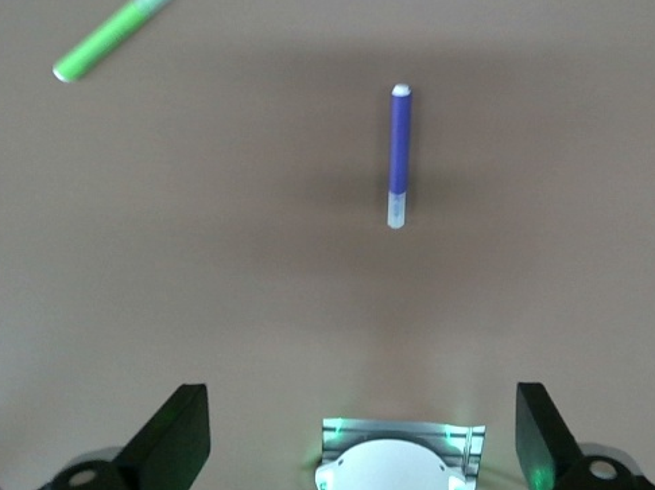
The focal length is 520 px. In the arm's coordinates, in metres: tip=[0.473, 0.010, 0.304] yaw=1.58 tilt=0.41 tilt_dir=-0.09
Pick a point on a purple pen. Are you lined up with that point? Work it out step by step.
Purple pen: at (399, 111)
Where the gripper would land: (397, 99)
Error right in the image ≈ 0.002 m
Error up in the image ≈ -0.010 m
Image right, in the arm's axes = (cos(yaw), sin(yaw)) = (cos(1.58), sin(1.58)) = (-0.009, 1.000)
Image up, in the arm's axes = (-sin(yaw), cos(yaw)) = (-1.000, -0.009)
Move = error right × image right + error up × image up = 0.002 × (-0.009, 1.000) + (-0.010) × (-1.000, -0.009) = (0.010, 0.002) m
Goal = tip + move = (0.473, 0.010) + (0.010, 0.002) = (0.483, 0.012) m
Length of the move = √(0.010² + 0.002²) = 0.010 m
Lined up (within 0.02 m)? 0.010 < 0.02, so yes
